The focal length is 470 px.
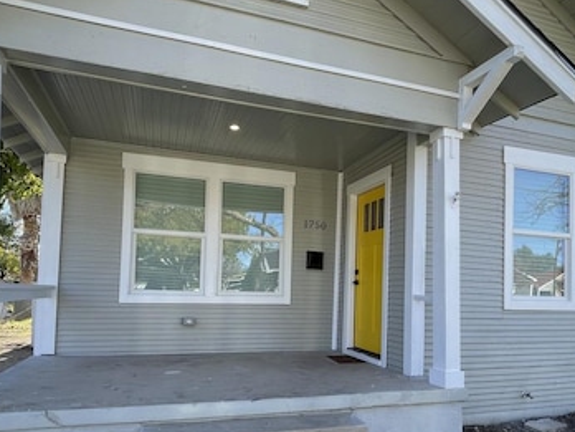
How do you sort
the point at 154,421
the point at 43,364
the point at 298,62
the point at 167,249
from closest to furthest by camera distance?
the point at 154,421
the point at 298,62
the point at 43,364
the point at 167,249

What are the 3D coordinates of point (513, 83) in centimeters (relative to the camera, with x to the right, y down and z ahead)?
(181, -103, 381)

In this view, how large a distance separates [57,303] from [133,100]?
232 cm

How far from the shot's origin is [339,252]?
585cm

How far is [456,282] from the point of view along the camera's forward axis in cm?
372

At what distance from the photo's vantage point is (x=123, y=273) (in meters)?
5.20

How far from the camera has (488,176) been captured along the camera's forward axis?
4.81m

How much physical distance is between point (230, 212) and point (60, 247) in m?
1.87

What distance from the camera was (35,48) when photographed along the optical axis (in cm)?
306

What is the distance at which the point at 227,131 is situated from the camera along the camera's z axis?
4882mm

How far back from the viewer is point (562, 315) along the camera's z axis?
16.1 ft

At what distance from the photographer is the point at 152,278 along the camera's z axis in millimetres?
5321

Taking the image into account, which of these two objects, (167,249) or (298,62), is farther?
(167,249)

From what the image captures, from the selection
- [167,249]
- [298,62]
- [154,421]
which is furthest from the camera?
[167,249]

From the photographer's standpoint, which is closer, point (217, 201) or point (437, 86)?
point (437, 86)

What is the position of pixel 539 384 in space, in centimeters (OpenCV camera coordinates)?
(271, 181, 470)

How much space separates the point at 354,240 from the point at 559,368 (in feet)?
8.77

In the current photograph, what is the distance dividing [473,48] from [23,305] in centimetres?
1528

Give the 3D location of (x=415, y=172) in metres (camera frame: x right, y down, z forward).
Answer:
(1.21, -0.38, 4.39)

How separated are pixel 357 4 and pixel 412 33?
486 mm

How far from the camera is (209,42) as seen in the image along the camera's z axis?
334 cm

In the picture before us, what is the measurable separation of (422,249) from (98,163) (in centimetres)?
363
